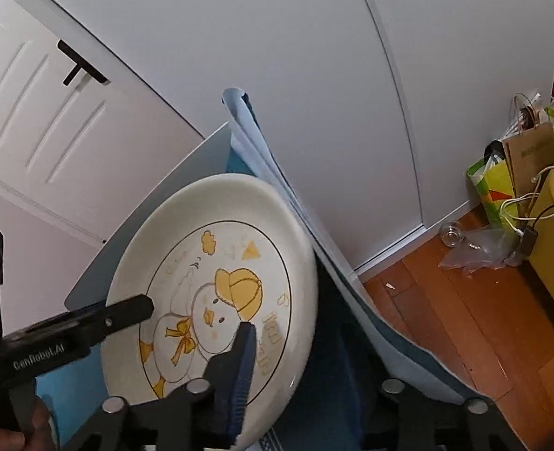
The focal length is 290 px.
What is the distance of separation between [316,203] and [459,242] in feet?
1.685

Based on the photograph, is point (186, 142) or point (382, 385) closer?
point (382, 385)

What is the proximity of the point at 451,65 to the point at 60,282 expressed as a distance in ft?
5.136

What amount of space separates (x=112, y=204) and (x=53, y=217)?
13.84 inches

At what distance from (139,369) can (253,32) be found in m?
0.352

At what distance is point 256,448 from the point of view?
0.402 ft

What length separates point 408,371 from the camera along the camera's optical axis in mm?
73

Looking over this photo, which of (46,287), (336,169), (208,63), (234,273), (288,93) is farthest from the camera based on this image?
(46,287)

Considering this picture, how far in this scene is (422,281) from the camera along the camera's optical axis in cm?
76.2

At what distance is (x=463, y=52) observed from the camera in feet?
1.171

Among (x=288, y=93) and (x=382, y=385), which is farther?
(x=288, y=93)

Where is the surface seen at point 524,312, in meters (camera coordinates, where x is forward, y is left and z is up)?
(0.549, -0.695, -0.220)

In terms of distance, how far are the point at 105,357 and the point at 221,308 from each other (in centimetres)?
10.2

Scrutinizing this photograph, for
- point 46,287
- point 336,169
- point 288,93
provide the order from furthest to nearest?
point 46,287, point 336,169, point 288,93

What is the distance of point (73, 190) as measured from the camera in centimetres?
111.8

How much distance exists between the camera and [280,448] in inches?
4.58

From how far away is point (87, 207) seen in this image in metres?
1.215

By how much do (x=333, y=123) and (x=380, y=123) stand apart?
0.308 ft

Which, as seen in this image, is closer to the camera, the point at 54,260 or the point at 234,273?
the point at 234,273

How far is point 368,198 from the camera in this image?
60.2 cm

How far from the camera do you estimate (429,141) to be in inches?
20.28

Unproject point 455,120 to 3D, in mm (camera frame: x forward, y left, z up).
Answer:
(482, -363, 231)

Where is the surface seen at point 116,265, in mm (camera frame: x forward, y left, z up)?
(236, 151, -33)
